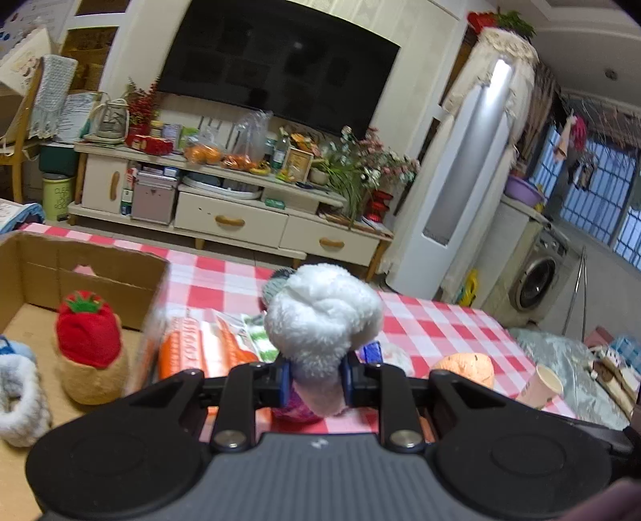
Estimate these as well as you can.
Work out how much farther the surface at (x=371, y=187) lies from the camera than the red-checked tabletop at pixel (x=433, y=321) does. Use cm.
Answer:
Roughly 89.6 cm farther from the camera.
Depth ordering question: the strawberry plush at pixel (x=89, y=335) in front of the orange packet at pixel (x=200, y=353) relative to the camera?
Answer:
Yes.
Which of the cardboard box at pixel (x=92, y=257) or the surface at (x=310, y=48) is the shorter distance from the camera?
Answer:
The cardboard box at pixel (x=92, y=257) sits closer.
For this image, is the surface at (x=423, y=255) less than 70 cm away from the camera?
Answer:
No.
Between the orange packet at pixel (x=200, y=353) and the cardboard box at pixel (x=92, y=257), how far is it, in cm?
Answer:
I get 15.6 cm.
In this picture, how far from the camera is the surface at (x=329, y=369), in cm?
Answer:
I'd say 11.5 cm.
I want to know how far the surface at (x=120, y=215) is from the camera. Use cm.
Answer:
Roughly 113.3 cm.
